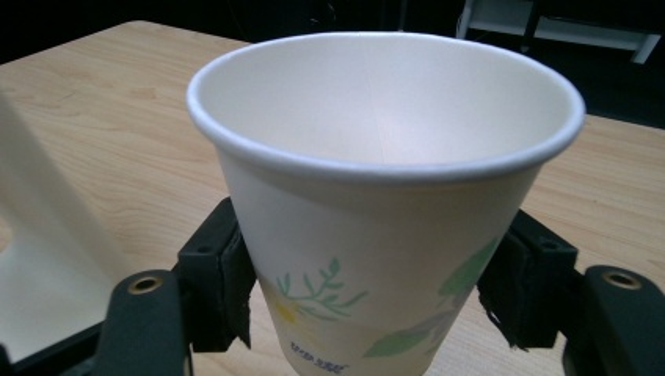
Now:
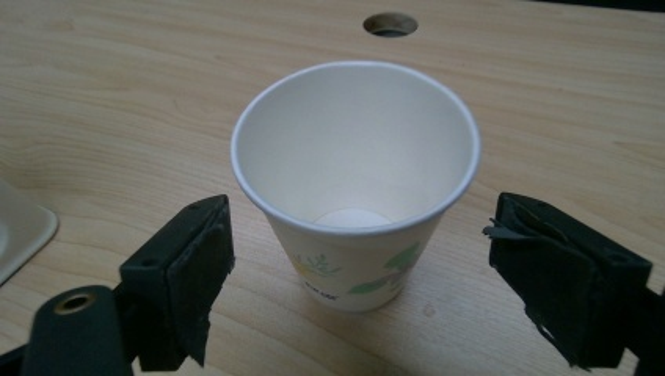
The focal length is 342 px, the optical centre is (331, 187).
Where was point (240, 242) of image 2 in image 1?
hidden
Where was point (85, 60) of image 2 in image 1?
[167, 129]
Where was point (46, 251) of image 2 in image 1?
hidden
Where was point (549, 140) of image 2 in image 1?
[588, 252]
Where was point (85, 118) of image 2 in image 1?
[170, 187]
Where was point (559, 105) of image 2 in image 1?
[594, 217]
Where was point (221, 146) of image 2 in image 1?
hidden
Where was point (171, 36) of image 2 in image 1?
hidden
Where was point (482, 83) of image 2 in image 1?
hidden
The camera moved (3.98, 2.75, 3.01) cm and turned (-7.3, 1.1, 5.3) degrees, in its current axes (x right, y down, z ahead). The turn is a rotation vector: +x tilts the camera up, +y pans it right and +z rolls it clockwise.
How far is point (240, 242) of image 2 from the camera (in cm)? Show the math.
In image 1: hidden, so can't triangulate
Depth by eye: about 17.3 cm
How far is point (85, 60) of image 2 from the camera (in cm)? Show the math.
In image 1: (167, 129)
Lens distortion: small
Corrected for the turn = (167, 129) rotated by (7.3, -1.1, -5.3) degrees = (147, 99)
Parallax in x = 147 - 85 = 62 px
Pixels from centre = 147 - 331 = -184 px
Depth = (focal length * move right - pixels from centre * move ahead) / parallax = (342 * 3.98 - (-184) * 3.01) / 62 = (1361.16 - (-553.84)) / 62 = 1915 / 62 = 30.9 cm
